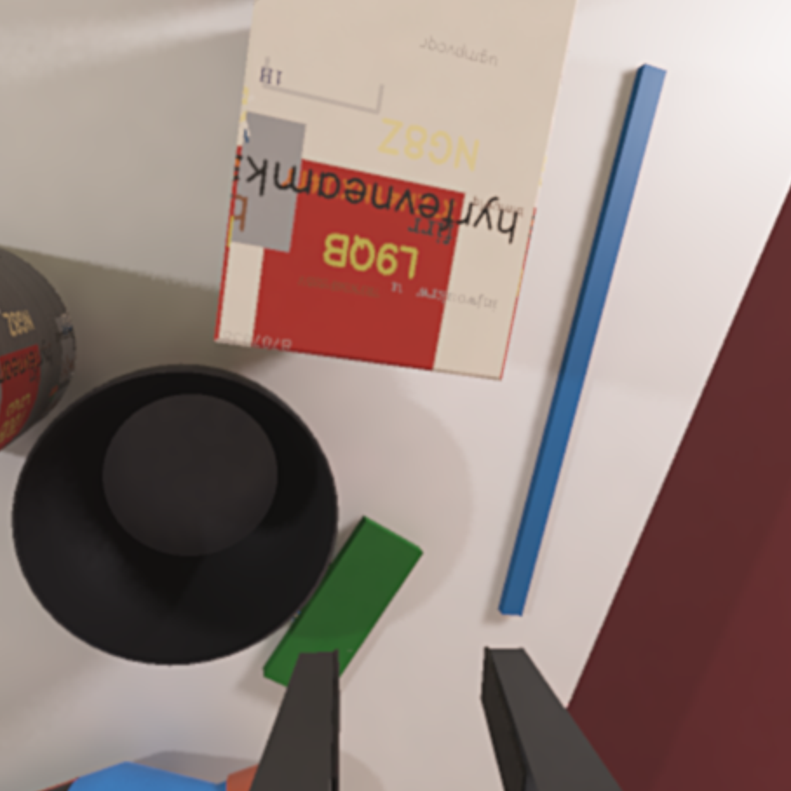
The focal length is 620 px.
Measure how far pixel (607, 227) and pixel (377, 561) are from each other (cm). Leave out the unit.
17
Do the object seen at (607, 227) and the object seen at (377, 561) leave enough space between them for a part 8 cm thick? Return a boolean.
False
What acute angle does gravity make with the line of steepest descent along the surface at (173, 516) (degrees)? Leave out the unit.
90
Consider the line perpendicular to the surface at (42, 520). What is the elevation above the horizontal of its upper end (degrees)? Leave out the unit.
11
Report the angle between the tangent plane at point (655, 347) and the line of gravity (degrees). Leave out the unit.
90
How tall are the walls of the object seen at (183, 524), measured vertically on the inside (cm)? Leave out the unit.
5
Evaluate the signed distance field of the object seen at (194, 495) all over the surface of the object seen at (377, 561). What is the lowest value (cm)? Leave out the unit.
3
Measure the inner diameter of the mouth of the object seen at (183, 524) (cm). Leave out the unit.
10
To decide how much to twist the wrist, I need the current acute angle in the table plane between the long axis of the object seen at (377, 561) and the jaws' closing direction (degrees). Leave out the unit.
55
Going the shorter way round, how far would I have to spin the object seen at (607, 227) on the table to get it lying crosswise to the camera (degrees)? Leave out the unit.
78
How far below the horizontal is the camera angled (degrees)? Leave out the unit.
72
